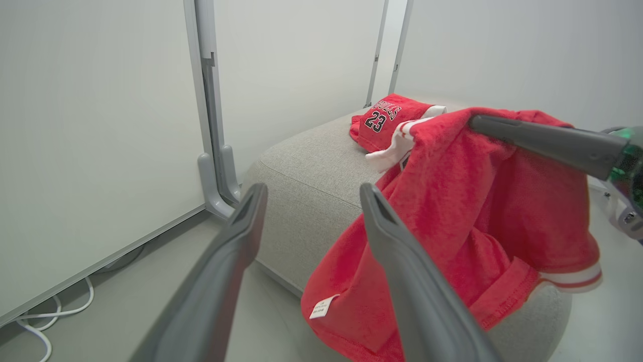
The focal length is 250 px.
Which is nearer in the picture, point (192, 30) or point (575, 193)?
point (575, 193)

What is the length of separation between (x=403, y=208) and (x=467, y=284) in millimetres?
82

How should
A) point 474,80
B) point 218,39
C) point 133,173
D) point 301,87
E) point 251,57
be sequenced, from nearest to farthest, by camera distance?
1. point 133,173
2. point 218,39
3. point 251,57
4. point 301,87
5. point 474,80

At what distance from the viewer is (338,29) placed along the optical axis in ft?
3.344

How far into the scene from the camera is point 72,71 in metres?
0.405

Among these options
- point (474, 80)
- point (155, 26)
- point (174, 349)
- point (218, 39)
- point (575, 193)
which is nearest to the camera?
point (174, 349)

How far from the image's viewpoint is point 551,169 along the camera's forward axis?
0.153 meters

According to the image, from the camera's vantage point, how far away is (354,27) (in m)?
1.117

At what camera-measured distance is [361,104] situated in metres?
1.471

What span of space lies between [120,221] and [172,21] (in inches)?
18.38

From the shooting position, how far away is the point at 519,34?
102.3cm

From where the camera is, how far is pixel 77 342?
1.511ft

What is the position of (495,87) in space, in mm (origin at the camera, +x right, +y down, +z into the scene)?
(830, -410, 1147)

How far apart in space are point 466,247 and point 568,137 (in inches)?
3.93

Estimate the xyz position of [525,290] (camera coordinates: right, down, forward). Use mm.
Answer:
(138, 80, 159)

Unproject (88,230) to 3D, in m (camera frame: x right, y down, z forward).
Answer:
(-0.497, 0.122, 0.504)

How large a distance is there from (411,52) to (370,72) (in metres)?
0.243

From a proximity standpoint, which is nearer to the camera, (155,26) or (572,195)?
(572,195)

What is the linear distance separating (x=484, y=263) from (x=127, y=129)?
649 millimetres

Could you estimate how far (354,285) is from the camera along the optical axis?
215 millimetres

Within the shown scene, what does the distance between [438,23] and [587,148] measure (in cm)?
133.2

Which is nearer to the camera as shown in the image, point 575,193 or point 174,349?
point 174,349

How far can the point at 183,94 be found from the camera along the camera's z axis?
1.945 feet
